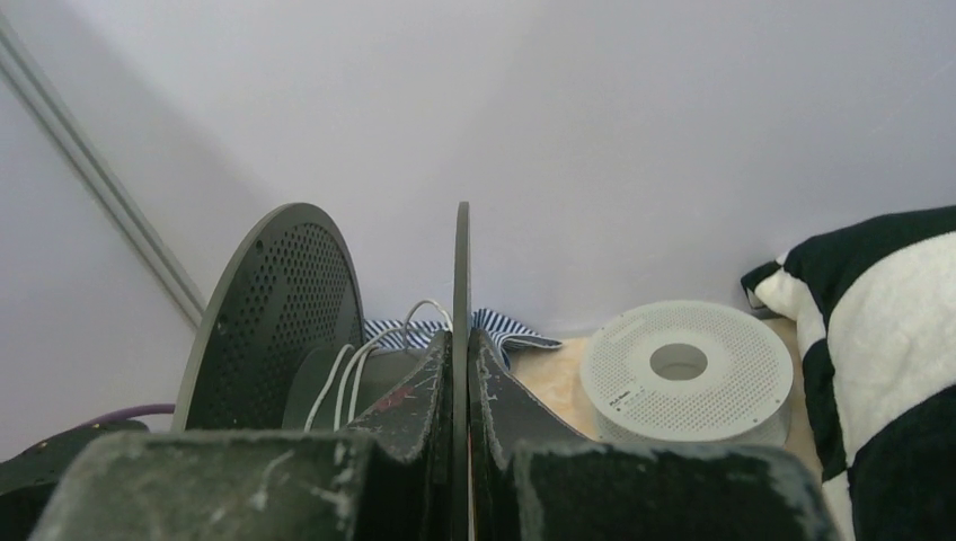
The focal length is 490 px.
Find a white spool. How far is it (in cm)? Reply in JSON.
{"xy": [685, 363], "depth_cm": 50.6}
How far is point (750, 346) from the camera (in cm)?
48.2
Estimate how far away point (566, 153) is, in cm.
57.7
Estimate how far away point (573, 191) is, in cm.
60.1
